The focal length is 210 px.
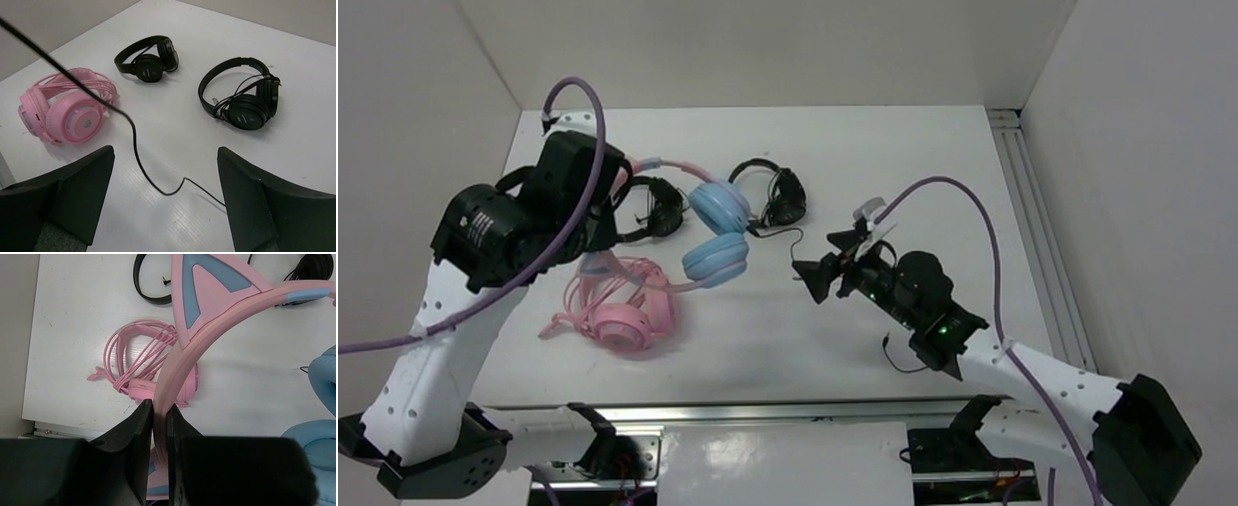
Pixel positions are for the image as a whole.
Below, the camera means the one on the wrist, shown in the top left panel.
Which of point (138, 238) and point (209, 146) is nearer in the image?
point (138, 238)

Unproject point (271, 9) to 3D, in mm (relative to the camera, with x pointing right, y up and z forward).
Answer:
(256, 296, 526)

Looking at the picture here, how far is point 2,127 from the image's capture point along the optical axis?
0.479m

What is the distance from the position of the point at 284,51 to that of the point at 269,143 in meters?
0.269

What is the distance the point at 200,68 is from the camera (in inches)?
19.68

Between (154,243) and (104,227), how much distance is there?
0.270 ft

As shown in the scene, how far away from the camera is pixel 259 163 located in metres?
0.341

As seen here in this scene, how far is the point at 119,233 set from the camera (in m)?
0.308

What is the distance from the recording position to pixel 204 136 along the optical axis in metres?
0.386

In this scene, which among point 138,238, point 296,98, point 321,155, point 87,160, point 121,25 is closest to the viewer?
point 87,160

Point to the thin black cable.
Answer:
(134,142)

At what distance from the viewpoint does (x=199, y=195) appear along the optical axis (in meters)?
0.324

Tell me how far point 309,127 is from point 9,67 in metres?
0.774

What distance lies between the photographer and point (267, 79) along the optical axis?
0.373 metres

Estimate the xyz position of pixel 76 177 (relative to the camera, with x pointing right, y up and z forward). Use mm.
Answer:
(-43, -24, 93)

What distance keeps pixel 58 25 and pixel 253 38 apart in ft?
1.899

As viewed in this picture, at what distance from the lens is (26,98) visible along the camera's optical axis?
36.0 centimetres

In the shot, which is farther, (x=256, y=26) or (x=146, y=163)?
(x=256, y=26)
